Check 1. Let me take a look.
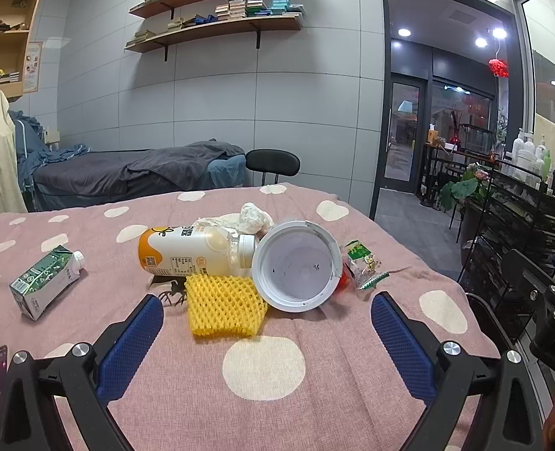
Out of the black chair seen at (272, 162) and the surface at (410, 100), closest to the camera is the black chair seen at (272, 162).
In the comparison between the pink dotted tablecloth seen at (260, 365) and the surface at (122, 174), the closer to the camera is the pink dotted tablecloth seen at (260, 365).
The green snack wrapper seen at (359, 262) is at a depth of 29 centimeters.
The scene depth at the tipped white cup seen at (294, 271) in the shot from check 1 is 29 centimeters.
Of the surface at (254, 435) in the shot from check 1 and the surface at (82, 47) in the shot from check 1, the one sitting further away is the surface at (82, 47) in the shot from check 1.
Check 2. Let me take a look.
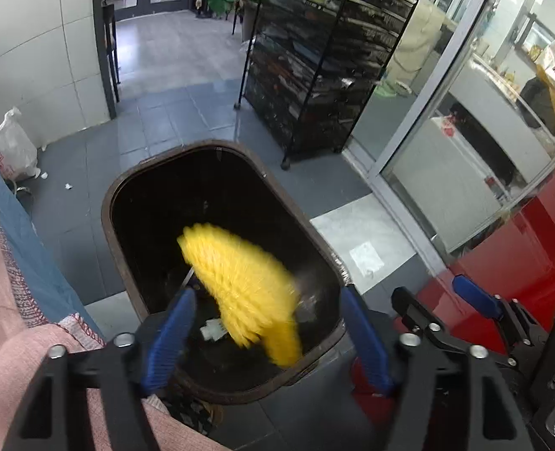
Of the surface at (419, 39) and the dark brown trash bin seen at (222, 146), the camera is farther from the surface at (419, 39).
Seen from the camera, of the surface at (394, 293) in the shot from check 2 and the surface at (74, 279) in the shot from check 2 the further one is the surface at (74, 279) in the shot from check 2.
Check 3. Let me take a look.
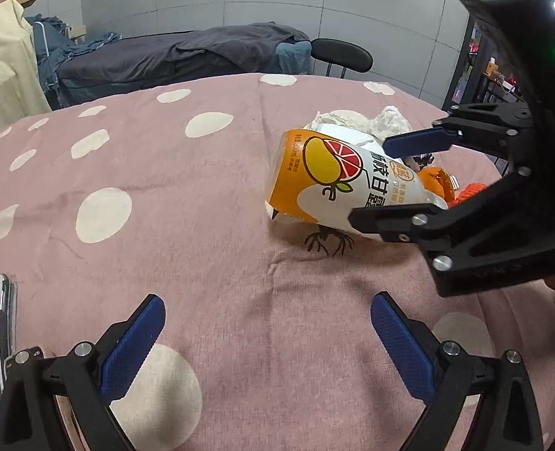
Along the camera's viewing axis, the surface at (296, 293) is 16 centimeters out.
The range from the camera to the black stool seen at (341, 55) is 99 centimeters.
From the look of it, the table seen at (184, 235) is 20 centimeters from the camera.
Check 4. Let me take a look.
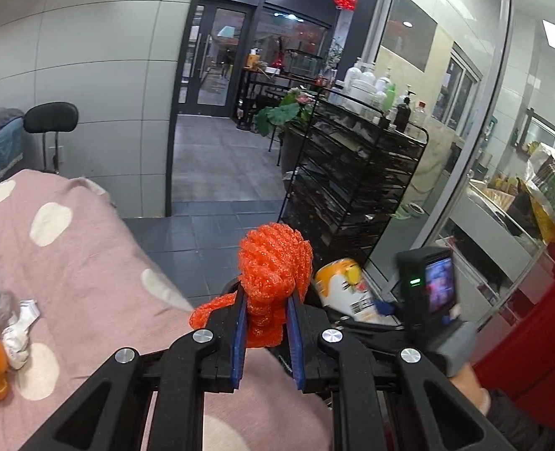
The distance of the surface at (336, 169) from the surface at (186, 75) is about 370 centimeters.
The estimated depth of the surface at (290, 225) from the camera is 150 centimeters.
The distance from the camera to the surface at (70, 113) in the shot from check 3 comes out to 41 centimeters.
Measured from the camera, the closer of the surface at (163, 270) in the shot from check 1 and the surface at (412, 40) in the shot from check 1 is the surface at (163, 270) in the shot from check 1.
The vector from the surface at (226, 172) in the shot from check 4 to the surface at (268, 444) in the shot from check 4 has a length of 243 centimeters.
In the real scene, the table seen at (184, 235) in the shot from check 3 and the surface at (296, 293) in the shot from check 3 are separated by 10 centimeters, point to point.
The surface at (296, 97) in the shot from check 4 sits 224 centimeters from the camera.
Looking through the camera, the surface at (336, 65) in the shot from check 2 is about 71 centimeters away.
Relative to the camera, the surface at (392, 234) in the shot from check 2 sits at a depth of 104 centimeters.
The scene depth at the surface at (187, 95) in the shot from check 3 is 41 centimeters.
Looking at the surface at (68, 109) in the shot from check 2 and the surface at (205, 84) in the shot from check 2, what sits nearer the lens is the surface at (68, 109) in the shot from check 2.
